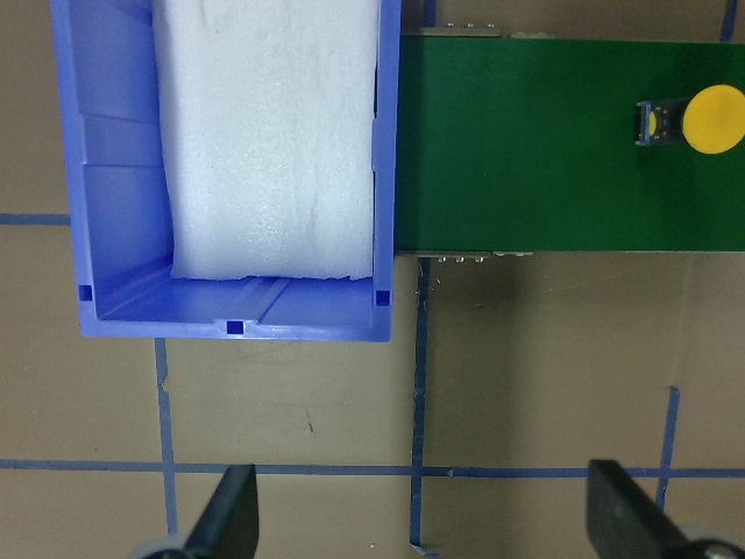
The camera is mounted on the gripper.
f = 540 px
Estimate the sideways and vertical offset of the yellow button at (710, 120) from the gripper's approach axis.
18.0 centimetres right, then 13.3 centimetres up
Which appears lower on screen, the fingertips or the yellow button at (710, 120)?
the fingertips
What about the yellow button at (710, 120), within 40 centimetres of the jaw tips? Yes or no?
yes
